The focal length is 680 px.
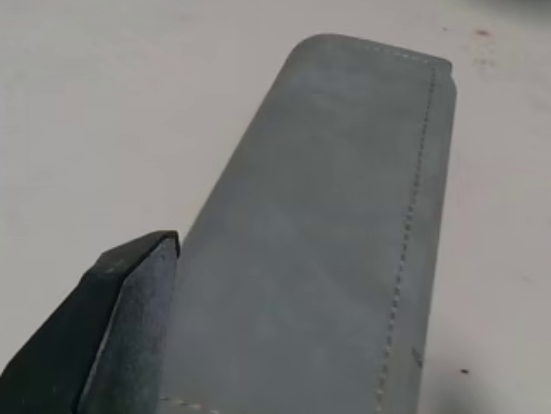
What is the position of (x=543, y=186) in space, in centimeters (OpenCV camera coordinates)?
(8.9, -0.7, 21.9)

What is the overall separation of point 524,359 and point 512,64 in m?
0.160

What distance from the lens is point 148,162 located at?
0.685 feet

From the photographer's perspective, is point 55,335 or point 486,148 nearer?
point 55,335

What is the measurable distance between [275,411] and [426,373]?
0.053 metres

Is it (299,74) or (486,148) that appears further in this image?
(486,148)

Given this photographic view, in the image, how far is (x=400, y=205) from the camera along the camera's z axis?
0.539ft

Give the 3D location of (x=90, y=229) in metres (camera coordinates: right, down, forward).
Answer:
(-0.050, 0.006, 0.185)

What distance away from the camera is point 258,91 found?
0.807 feet

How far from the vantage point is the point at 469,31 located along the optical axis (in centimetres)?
30.3

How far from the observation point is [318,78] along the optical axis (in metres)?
0.204

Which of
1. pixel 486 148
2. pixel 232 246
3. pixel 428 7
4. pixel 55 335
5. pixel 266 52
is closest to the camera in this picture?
pixel 55 335

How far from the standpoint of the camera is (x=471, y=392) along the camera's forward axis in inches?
6.10

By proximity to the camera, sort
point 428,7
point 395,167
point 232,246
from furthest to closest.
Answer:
point 428,7 → point 395,167 → point 232,246

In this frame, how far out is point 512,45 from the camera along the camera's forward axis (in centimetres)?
29.7

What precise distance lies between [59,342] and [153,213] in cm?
10.6

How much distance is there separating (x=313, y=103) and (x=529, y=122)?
0.101m

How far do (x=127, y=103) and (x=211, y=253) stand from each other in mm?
104

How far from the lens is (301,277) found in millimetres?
143

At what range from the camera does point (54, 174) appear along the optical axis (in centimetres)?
20.0

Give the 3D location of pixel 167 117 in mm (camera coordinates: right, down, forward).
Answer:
(-36, -30, 228)

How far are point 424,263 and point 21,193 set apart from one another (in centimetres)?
11.4

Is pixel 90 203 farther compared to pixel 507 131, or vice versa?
pixel 507 131
